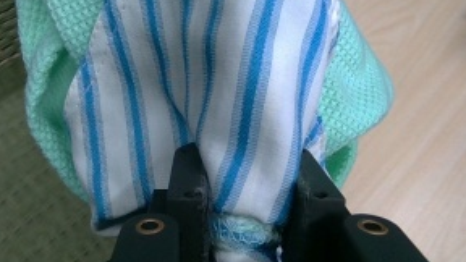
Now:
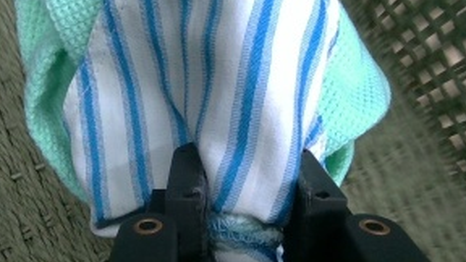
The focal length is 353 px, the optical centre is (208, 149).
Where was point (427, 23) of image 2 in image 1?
hidden
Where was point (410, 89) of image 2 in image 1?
hidden
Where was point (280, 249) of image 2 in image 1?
moved
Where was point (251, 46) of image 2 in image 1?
moved
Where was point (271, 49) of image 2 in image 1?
moved
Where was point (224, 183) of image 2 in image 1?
moved
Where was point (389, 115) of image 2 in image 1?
hidden
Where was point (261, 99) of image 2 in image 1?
moved
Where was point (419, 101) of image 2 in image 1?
hidden
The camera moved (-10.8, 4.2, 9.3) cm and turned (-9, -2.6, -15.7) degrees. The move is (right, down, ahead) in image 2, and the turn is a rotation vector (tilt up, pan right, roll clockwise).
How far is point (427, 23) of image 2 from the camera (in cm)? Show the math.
Match in image 1: hidden, so can't triangulate
Depth by eye ≈ 17.4 cm
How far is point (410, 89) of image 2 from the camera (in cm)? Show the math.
Match in image 1: hidden, so can't triangulate
Depth by eye ≈ 20.2 cm
